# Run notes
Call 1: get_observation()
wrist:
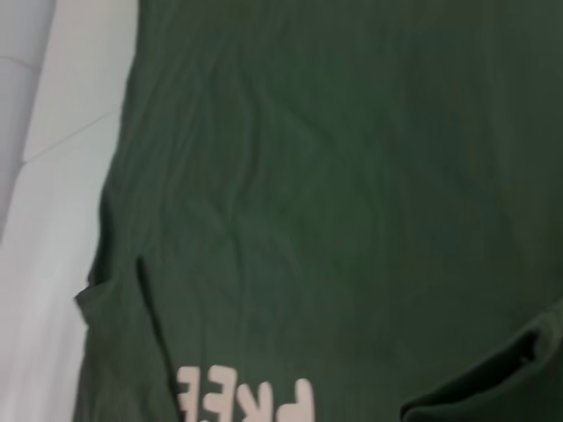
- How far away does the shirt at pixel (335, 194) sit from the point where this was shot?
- About 14.0 inches.
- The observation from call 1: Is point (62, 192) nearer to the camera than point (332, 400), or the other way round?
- Point (332, 400).
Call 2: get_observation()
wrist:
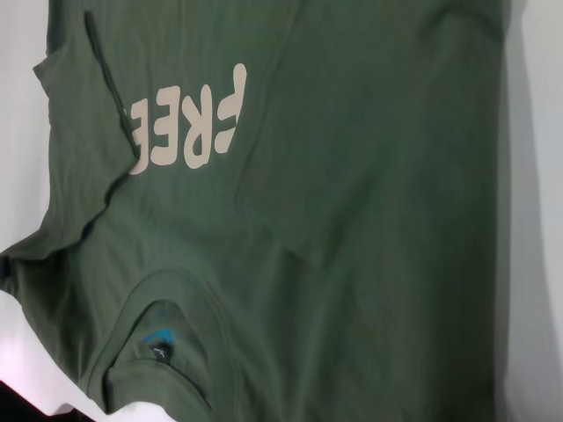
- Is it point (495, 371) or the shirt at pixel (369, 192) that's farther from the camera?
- The shirt at pixel (369, 192).
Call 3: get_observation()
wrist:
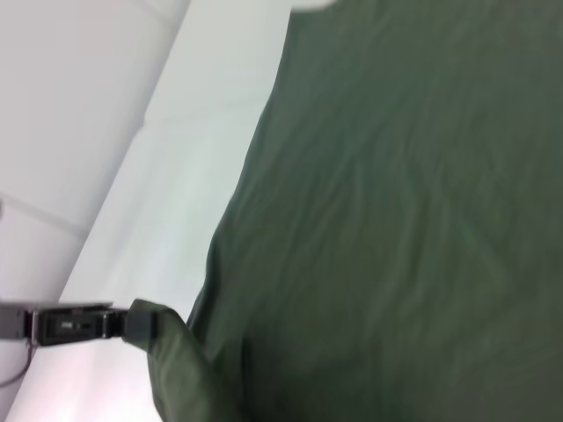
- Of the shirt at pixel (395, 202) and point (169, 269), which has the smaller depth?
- The shirt at pixel (395, 202).
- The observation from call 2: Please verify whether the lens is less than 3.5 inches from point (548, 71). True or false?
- False.
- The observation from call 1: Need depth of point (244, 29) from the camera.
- About 19.9 inches.
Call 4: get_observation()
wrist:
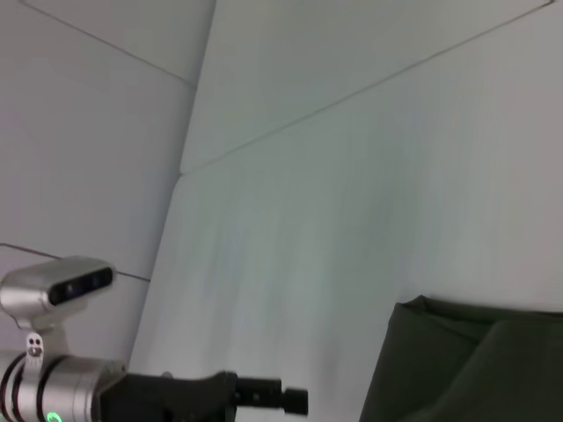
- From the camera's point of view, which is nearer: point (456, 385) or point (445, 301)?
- Point (456, 385).
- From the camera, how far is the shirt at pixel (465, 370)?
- About 12.9 inches.
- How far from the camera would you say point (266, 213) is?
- About 26.5 inches.
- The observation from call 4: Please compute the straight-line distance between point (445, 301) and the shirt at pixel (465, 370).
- About 3.1 inches.
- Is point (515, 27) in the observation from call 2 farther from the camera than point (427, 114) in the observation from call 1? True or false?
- False.
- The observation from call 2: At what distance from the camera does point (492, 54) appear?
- About 7.4 inches.
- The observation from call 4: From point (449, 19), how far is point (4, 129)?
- About 28.5 inches.
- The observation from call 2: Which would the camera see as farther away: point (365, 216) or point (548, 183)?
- Point (365, 216).
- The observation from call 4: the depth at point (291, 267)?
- About 23.1 inches.
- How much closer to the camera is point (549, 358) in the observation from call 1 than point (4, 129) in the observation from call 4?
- 25.6 inches.
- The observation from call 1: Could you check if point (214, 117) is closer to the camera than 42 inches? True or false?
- True.
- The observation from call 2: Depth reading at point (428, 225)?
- About 7.8 inches.
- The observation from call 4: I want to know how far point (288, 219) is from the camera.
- About 24.6 inches.
